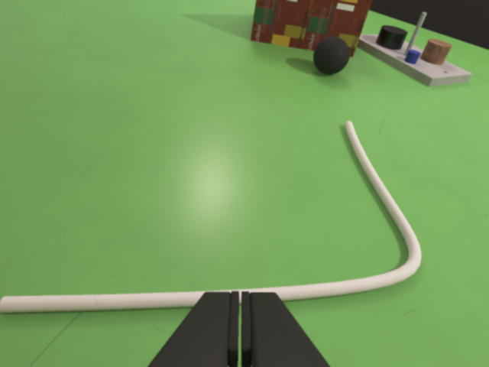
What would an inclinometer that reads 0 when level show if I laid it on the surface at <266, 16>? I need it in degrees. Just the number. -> 90
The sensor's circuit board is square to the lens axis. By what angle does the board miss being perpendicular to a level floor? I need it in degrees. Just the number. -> 40
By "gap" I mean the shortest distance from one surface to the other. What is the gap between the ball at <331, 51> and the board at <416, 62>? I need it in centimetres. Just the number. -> 10
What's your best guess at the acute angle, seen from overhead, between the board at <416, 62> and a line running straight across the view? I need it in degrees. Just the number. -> 63
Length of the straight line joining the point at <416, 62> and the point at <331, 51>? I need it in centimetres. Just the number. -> 16
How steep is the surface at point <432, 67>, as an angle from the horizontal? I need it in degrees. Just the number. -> 1
